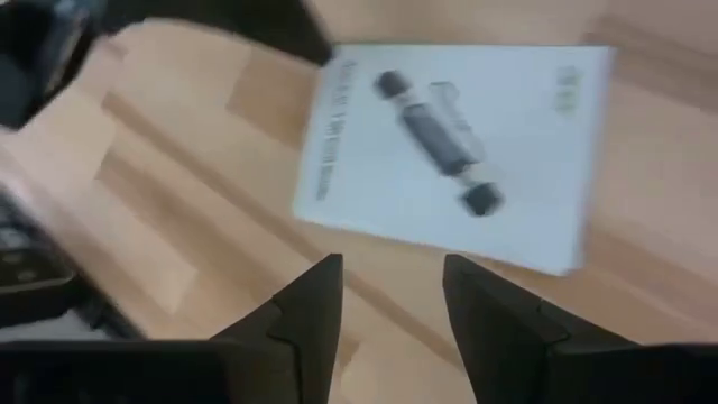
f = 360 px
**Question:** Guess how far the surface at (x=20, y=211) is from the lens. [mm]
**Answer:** roughly 277mm

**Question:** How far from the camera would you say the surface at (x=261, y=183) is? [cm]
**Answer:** roughly 20.3cm

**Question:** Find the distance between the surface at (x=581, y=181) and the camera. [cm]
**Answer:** roughly 15.0cm

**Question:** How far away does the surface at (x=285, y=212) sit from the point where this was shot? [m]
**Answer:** roughly 0.197m

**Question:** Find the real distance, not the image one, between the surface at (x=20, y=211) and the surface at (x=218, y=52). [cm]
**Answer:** roughly 20.7cm

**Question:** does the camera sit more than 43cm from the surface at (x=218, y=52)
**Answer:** no

